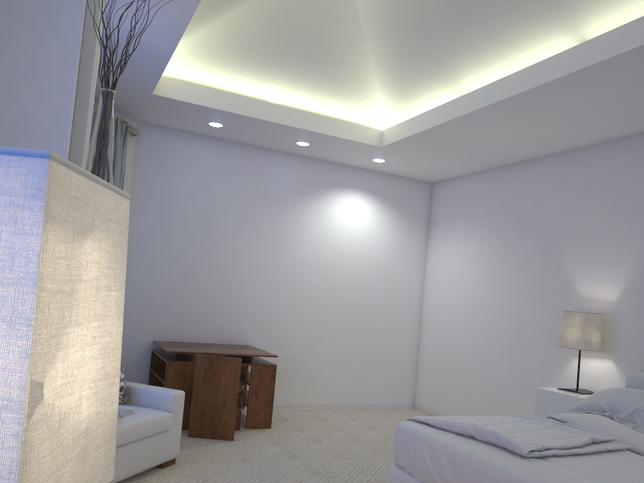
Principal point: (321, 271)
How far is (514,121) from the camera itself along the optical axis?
3995mm

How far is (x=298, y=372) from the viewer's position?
553 centimetres

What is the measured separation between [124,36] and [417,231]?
3.79 m

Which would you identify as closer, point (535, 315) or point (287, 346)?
point (535, 315)

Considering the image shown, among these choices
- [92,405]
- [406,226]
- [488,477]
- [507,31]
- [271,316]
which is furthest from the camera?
[406,226]

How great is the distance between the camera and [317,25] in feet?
13.5

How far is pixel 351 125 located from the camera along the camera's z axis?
485 centimetres

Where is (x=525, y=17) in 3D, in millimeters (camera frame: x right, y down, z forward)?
(1210, -1507, 3311)

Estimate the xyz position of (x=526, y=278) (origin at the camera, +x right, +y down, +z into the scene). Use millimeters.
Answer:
(1780, 65, 4843)

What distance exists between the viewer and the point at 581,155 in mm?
4458

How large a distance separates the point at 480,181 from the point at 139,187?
3.23 meters

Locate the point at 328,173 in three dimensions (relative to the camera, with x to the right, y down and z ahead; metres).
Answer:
(0.07, -1.00, 5.68)

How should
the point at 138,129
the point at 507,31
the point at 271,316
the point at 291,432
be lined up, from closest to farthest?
the point at 507,31
the point at 291,432
the point at 138,129
the point at 271,316

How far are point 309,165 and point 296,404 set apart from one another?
7.82 ft

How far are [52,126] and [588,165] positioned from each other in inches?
170

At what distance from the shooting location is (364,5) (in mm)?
3993

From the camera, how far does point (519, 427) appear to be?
2.82m

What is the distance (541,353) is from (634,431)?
175cm

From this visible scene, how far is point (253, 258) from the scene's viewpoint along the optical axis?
533cm

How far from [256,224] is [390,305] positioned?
1720 mm

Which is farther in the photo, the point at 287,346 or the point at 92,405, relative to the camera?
the point at 287,346

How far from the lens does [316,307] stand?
5617 mm

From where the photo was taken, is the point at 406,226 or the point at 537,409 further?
the point at 406,226
